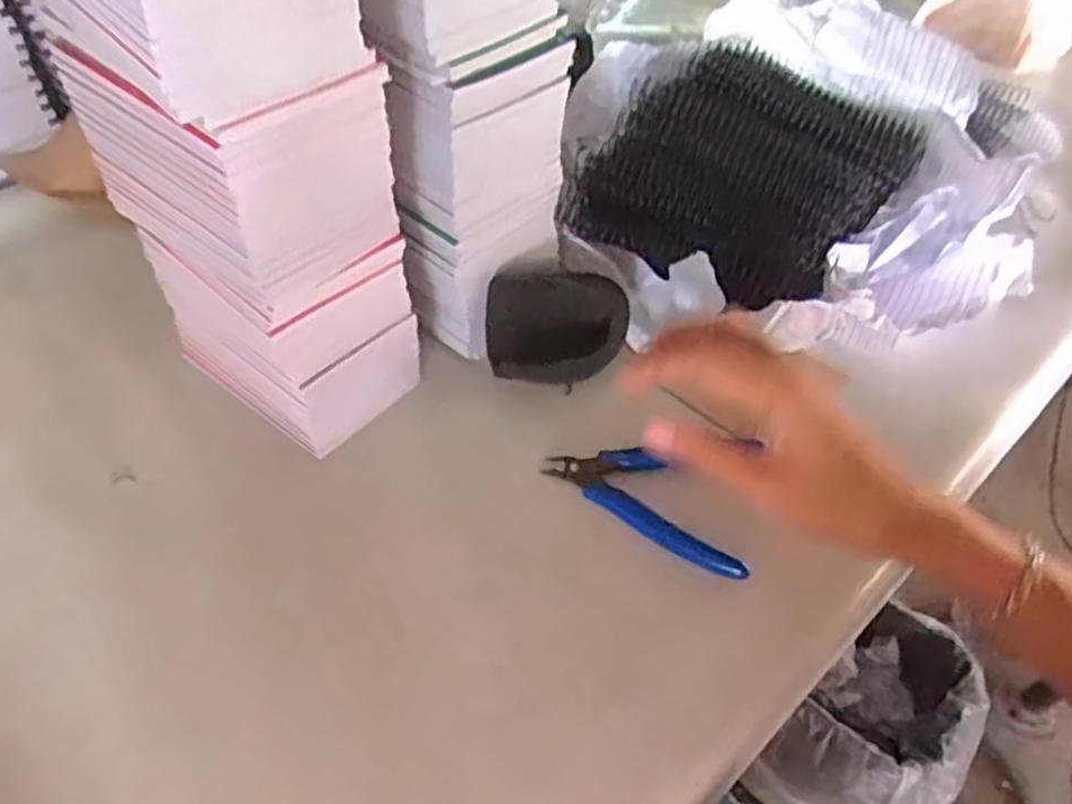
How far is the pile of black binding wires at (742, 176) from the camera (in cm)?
52.4
